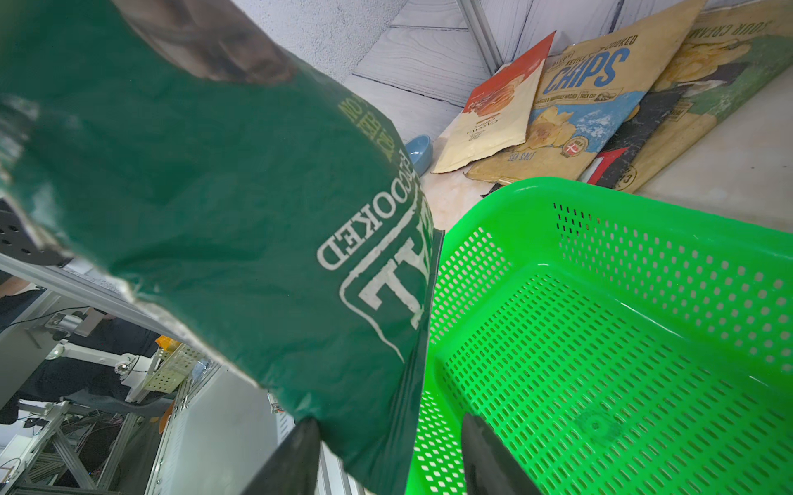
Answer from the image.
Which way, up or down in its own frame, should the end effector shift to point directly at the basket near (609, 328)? Down
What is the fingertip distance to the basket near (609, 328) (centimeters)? Around 25.2 centimeters
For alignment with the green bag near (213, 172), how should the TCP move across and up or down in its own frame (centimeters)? Left by 5.2 centimeters, up by 7.4 centimeters
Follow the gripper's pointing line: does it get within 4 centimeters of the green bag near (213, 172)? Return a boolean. False
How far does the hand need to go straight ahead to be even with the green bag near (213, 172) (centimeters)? Around 1.9 centimeters
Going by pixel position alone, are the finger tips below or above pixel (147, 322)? Below
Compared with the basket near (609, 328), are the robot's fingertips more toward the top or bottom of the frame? Bottom
